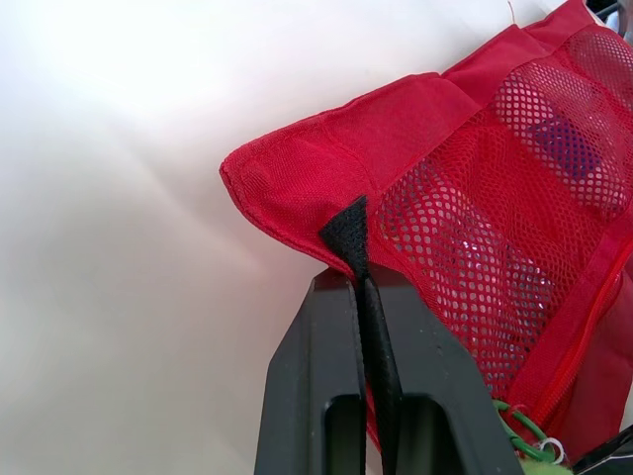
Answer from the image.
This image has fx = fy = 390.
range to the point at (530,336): 13.7 cm
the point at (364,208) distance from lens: 9.4 cm
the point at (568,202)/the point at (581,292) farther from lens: The point at (568,202)
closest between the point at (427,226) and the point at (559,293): The point at (427,226)
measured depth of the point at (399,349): 6.3 cm
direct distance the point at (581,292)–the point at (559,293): 1.2 cm
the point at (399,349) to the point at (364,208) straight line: 4.1 cm
